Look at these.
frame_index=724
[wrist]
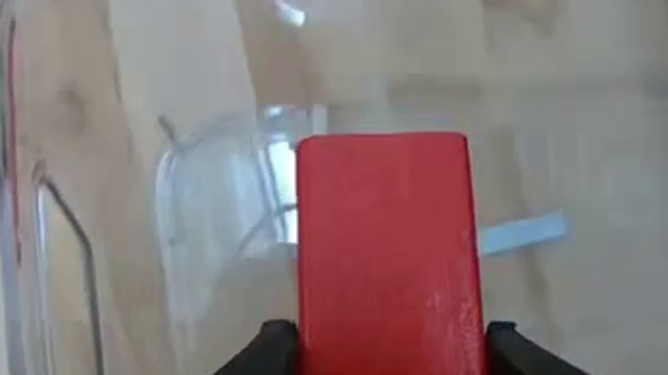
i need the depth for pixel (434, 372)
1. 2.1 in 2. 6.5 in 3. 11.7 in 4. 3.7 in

4.

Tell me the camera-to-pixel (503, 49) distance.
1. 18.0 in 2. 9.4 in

2.

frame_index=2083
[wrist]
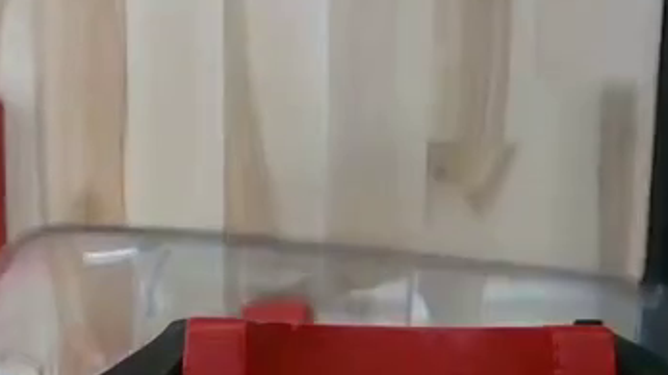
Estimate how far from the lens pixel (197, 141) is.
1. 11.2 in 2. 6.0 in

1.

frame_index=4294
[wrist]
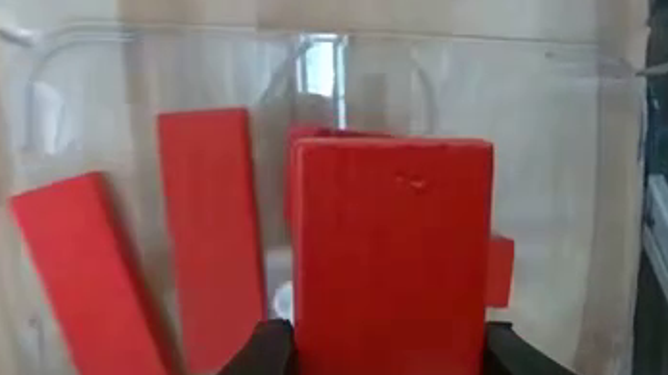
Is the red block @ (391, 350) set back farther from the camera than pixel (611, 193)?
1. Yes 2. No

2.

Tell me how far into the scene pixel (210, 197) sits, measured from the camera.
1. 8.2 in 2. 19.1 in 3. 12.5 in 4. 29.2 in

1.

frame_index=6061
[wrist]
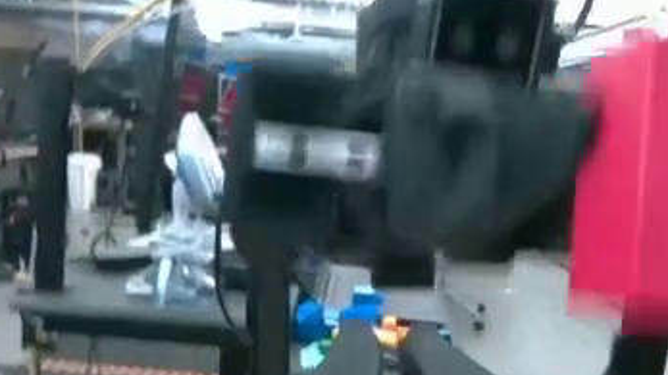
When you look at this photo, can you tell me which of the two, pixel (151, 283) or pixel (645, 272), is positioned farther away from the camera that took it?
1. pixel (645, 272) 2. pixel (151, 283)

2.

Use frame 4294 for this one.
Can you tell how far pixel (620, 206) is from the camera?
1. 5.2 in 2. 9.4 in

2.

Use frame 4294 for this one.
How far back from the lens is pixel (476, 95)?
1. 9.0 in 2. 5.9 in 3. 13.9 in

1.

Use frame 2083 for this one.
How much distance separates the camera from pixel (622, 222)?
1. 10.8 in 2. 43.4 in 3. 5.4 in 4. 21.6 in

1.

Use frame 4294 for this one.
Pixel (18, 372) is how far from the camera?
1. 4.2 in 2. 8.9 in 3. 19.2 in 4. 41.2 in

2.

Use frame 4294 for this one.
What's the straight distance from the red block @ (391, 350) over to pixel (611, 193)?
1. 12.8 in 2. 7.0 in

2.

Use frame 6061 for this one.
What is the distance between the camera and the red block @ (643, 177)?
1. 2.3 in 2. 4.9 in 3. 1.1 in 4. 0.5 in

2.

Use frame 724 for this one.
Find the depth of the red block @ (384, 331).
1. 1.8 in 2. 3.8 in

2.

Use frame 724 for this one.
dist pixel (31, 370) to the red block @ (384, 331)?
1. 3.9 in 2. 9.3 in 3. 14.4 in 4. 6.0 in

4.

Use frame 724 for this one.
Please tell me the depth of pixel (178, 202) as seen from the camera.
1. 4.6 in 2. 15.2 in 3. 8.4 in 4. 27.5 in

3.

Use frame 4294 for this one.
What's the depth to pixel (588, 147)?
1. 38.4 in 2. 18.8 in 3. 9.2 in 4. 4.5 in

3.

